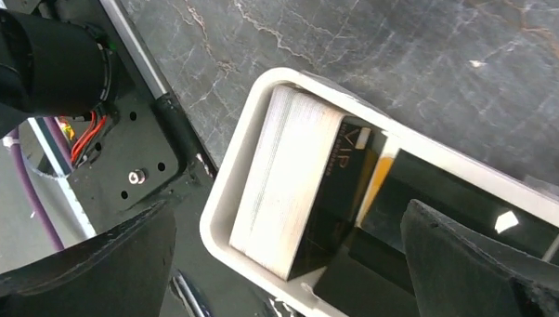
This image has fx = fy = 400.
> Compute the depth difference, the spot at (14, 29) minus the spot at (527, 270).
About 5.7 inches.
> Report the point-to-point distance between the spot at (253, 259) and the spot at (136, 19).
About 7.3 inches.
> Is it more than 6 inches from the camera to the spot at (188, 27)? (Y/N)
Y.
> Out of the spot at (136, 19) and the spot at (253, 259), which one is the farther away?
The spot at (136, 19).
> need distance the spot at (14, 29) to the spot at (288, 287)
About 8.0 inches.
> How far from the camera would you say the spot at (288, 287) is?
About 7.5 inches.
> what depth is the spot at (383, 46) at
About 8.5 inches.
